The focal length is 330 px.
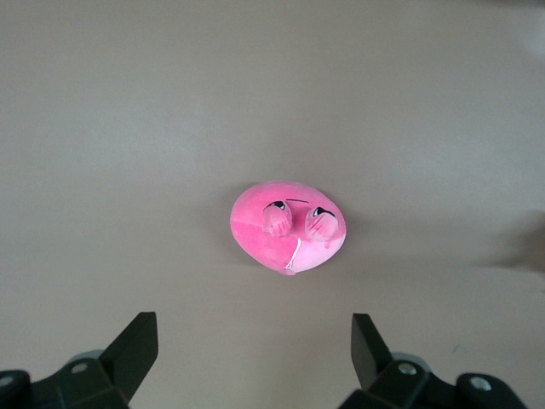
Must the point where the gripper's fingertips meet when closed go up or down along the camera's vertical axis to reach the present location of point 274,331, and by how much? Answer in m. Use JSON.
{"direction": "down", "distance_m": 0.182}

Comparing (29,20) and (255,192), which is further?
(29,20)

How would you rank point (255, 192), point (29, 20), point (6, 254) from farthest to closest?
point (6, 254) > point (29, 20) > point (255, 192)

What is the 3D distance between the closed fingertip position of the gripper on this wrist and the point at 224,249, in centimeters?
47.6

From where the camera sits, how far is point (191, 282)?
0.638 metres

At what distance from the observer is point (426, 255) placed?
25.16 inches

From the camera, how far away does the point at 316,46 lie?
1.961 ft

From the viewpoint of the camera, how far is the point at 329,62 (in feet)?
1.971

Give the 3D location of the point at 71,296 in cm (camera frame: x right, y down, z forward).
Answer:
(-39.8, 17.3, 63.7)

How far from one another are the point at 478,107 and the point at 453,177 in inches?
5.37

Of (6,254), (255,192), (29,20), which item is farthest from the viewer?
(6,254)

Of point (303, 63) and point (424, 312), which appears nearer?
point (303, 63)

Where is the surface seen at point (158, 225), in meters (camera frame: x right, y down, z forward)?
(-0.221, 0.033, 0.626)

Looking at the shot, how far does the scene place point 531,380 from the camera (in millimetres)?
666

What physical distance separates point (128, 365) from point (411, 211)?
600mm

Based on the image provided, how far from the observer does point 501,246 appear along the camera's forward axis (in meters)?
0.639

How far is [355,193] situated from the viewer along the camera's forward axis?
2.053 ft

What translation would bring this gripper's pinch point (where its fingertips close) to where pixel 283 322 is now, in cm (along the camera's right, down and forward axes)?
(2.8, 16.3, 48.4)

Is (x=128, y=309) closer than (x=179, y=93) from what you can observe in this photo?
No

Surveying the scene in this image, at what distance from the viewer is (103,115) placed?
604 mm

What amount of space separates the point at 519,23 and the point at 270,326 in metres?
0.731

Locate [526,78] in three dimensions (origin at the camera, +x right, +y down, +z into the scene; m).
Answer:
(0.468, -0.241, 0.609)

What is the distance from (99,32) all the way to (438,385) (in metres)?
0.715

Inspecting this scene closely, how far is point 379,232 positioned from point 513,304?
0.310m

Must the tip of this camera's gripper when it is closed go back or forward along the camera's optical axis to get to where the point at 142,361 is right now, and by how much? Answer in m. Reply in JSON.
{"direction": "back", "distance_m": 0.024}

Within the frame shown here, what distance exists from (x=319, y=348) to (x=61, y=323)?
1.677 ft

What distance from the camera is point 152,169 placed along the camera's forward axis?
0.615 metres
